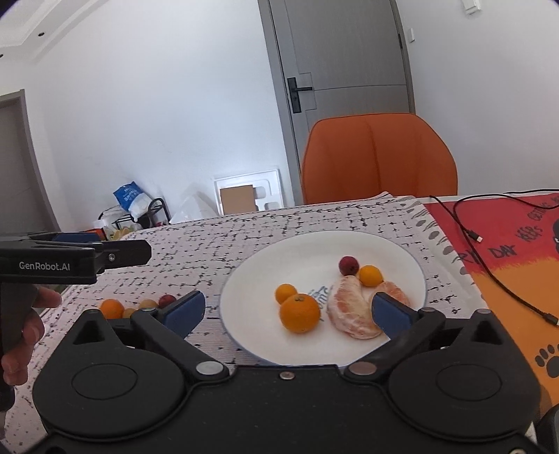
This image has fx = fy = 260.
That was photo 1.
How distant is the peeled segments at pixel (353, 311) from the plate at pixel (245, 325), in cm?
10.3cm
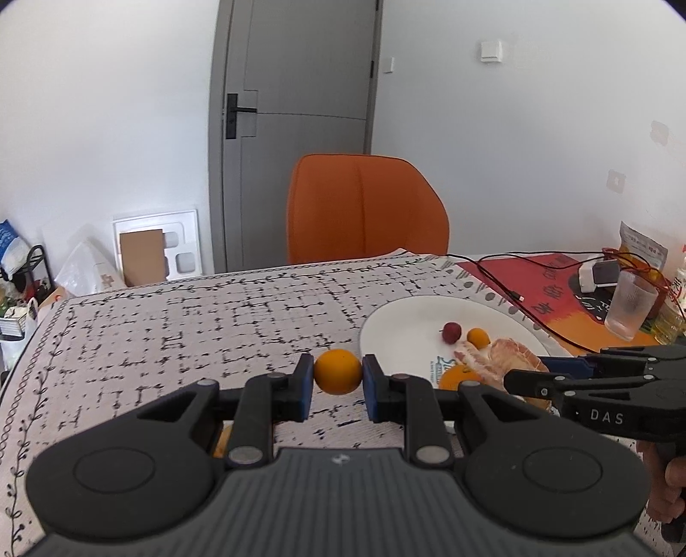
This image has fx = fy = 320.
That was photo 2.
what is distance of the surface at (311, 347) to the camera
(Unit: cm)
33.0cm
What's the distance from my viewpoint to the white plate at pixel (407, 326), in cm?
35.1cm
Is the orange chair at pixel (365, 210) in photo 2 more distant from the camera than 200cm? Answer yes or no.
no
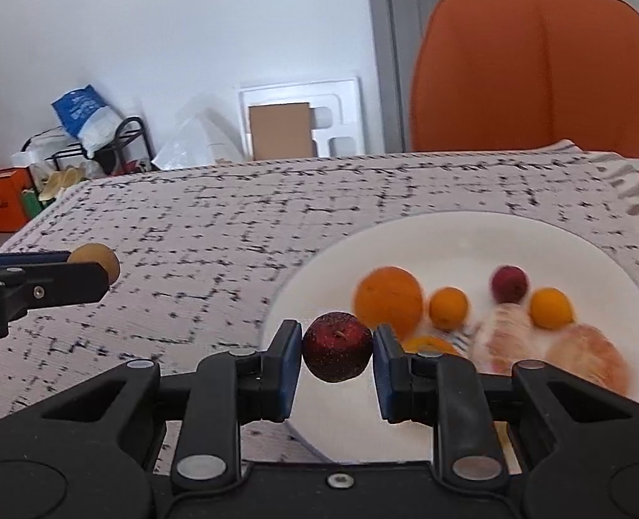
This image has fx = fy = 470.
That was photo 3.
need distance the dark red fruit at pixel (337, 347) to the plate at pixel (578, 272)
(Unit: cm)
19.8cm
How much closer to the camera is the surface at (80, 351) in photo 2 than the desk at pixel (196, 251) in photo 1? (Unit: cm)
15.5cm
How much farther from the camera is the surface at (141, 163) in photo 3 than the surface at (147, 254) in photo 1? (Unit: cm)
174.1cm
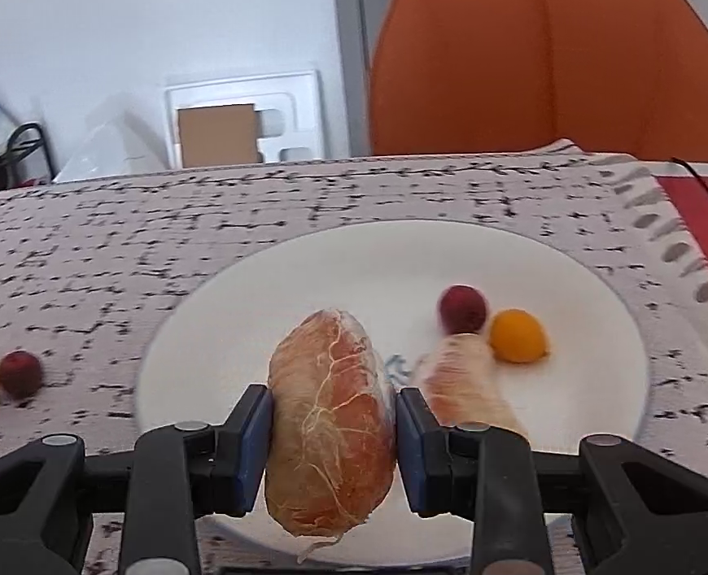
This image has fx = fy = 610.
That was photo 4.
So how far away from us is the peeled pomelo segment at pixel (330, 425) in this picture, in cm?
12.7cm
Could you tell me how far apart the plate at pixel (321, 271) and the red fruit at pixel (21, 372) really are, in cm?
16.7cm
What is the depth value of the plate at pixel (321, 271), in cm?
31.4cm
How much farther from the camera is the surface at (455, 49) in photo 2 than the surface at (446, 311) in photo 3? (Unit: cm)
71.3cm
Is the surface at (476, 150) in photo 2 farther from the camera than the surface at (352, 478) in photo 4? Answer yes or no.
yes
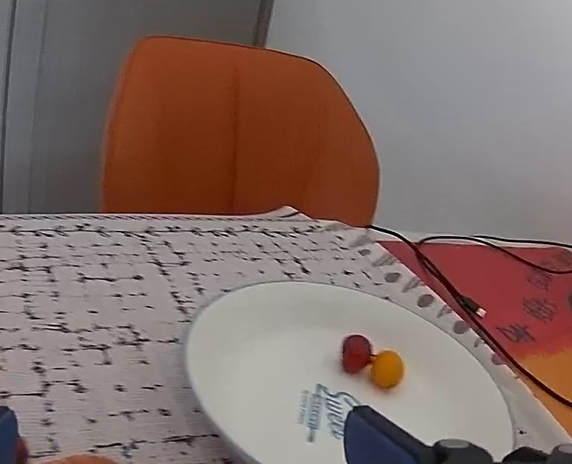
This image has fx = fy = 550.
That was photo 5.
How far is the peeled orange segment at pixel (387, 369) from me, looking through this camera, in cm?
35.6cm
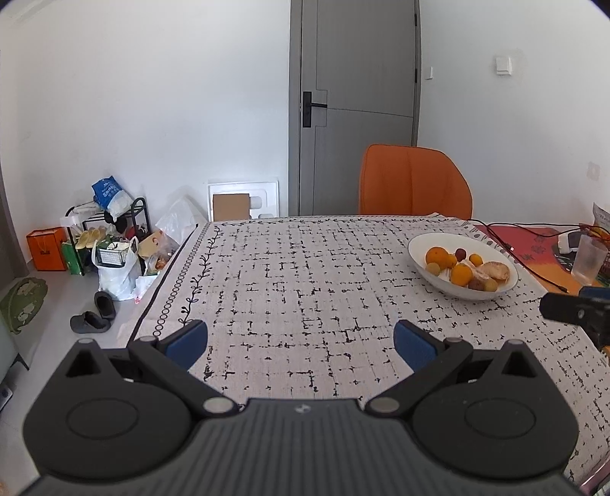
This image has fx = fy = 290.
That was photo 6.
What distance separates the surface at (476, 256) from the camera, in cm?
45.8cm
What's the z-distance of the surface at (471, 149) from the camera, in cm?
122.2cm
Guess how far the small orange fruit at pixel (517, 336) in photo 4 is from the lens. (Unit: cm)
26.1cm
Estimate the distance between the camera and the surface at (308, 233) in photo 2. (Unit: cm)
69.2cm
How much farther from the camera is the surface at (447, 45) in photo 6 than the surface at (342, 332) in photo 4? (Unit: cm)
102.4cm
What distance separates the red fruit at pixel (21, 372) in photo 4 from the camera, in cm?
28.0cm
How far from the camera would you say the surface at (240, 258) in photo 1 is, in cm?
38.8cm
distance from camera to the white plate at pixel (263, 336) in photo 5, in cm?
35.9cm
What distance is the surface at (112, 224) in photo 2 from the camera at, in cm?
131.1cm
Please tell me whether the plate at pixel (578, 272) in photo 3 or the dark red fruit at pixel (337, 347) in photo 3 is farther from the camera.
the plate
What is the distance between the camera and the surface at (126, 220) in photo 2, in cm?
133.3cm
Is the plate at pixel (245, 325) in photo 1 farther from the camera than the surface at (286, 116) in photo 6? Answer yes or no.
no
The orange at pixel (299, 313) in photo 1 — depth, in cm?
22.8cm
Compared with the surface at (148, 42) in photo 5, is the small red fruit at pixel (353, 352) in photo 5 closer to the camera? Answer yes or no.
yes
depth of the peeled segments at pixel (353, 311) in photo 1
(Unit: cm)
22.8cm
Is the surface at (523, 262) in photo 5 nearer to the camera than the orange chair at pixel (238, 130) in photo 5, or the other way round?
the surface at (523, 262) in photo 5
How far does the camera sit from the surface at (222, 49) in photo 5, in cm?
84.7cm
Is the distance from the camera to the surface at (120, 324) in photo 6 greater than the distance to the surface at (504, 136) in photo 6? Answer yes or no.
yes
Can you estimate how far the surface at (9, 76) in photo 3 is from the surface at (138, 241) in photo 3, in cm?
218.2cm
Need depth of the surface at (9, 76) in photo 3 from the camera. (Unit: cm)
185.0cm
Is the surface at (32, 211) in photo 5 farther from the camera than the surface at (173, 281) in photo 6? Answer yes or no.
yes
